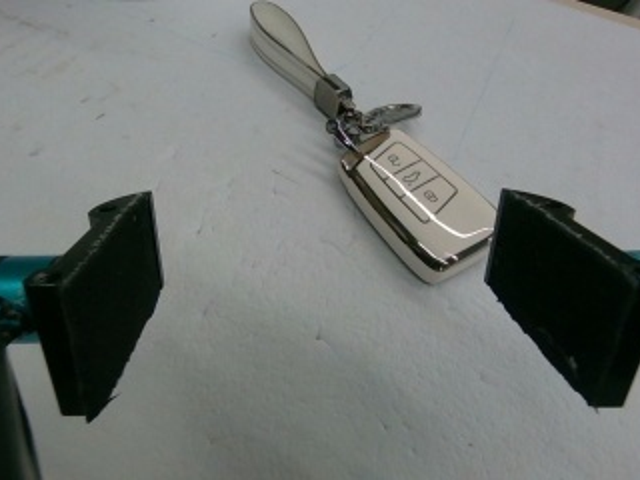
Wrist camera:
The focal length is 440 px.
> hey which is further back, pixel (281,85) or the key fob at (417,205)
pixel (281,85)
